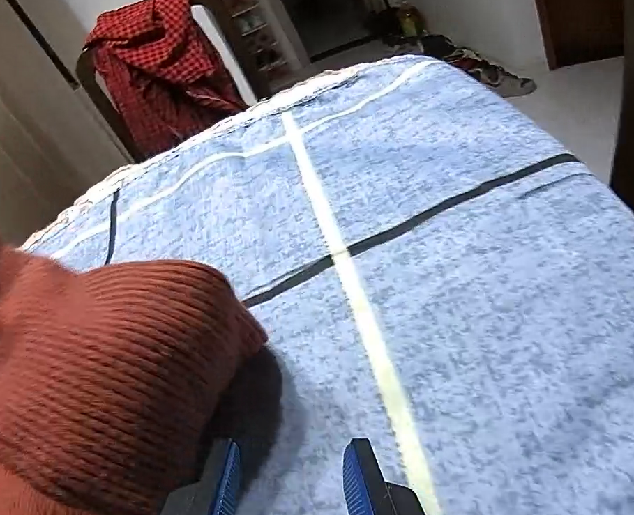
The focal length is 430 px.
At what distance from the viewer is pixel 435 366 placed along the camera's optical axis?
0.137 metres

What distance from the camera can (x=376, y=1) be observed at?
2735mm

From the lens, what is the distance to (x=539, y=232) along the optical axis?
15.3 cm

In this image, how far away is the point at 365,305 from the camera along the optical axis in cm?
16.5

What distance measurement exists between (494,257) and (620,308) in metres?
0.052

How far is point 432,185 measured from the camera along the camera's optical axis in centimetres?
19.7

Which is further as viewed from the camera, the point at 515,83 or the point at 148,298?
the point at 515,83

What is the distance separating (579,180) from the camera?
0.161 m

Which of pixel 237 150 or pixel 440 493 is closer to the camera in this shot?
pixel 440 493

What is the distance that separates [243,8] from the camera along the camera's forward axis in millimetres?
2539

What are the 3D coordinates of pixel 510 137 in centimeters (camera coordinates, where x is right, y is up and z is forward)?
(9.7, 6.4, 19.8)

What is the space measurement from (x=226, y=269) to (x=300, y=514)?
133 millimetres

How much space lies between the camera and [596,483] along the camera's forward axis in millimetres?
88

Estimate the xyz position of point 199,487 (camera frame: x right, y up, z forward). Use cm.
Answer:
(-2.7, -5.2, 8.5)

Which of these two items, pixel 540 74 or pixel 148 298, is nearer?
pixel 148 298

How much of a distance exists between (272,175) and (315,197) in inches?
1.83

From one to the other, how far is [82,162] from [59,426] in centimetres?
109.0

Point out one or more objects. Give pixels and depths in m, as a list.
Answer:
- ribbed sweater fabric (96,379): 0.102 m
- bare blue cover (536,365): 0.121 m
